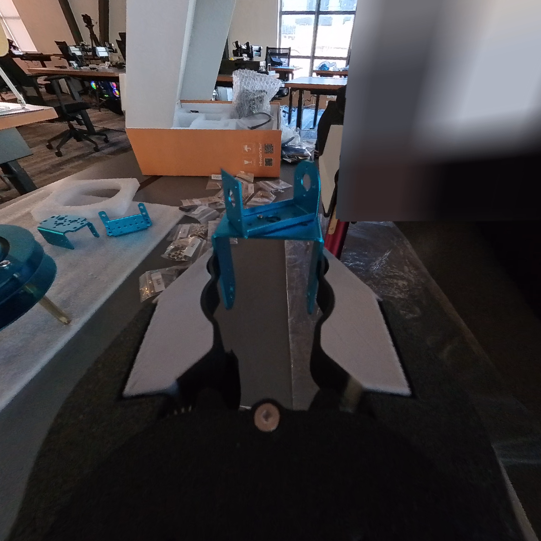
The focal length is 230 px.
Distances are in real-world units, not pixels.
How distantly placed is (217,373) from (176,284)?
0.148 ft

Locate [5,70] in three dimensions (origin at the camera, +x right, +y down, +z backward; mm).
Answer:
(-2724, -2063, -2336)

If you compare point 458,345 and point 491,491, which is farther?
point 458,345

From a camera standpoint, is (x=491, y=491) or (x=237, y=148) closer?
(x=491, y=491)

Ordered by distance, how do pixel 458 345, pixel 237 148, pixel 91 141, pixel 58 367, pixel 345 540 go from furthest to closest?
pixel 91 141, pixel 237 148, pixel 458 345, pixel 58 367, pixel 345 540

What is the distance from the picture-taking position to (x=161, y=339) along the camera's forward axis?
0.244ft

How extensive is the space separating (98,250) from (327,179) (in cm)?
29.2

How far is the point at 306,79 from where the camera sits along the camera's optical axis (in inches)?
94.54

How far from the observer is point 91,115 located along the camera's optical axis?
389.1 centimetres

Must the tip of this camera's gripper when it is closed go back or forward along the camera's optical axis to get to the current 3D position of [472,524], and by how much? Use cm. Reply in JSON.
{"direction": "back", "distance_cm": 11.5}

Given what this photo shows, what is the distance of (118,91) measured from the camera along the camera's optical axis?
372.9 centimetres

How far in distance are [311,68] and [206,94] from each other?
17.679 ft

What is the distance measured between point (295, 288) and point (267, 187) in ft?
0.818

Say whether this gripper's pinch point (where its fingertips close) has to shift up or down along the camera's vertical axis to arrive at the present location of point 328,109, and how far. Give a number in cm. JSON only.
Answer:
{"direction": "up", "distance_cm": 16.2}

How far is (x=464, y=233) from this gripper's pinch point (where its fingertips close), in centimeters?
35.3

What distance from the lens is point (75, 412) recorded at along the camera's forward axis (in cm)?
5.6

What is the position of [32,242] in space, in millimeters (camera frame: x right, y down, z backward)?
(-195, -23, -186)

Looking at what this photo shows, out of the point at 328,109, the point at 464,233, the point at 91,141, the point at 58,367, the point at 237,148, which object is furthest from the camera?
the point at 91,141

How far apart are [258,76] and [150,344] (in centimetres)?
74.6

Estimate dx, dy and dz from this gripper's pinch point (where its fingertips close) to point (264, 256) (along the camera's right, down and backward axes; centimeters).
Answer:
(-0.8, -0.4, -14.3)

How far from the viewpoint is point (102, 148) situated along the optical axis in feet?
9.570

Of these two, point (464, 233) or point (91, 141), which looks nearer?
point (464, 233)

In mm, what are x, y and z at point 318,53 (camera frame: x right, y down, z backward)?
(946, -4298, -4494)

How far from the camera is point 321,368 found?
7.3 centimetres

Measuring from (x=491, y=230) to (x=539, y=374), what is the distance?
0.220m

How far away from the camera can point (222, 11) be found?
530mm

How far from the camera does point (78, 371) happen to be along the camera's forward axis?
18.7 centimetres
